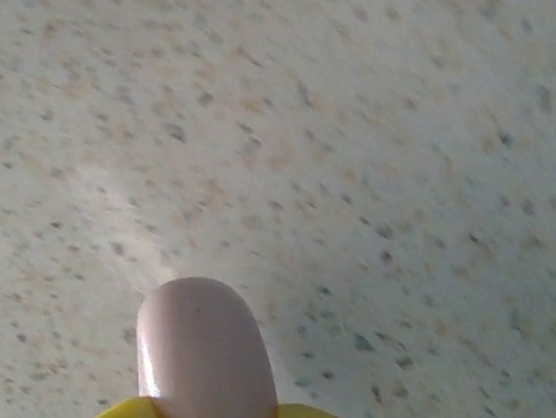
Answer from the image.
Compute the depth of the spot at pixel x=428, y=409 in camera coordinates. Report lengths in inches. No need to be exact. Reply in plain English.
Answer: The camera sees the spot at pixel x=428, y=409 at a depth of 5 inches.
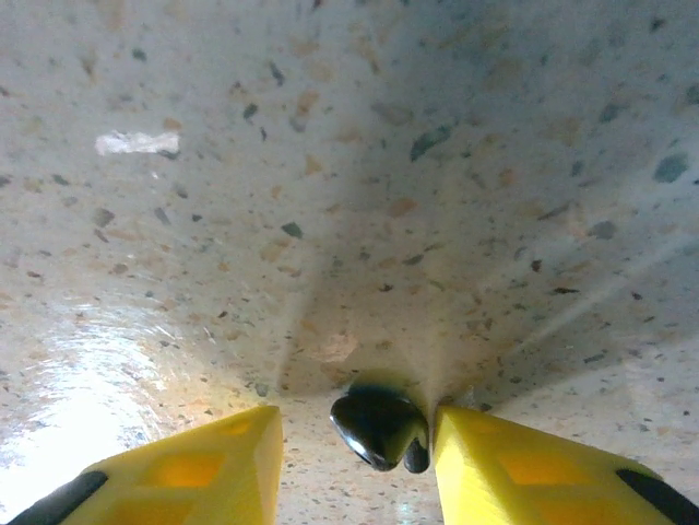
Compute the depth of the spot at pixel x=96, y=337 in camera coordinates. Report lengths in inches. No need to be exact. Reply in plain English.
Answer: The camera sees the spot at pixel x=96, y=337 at a depth of 3 inches.
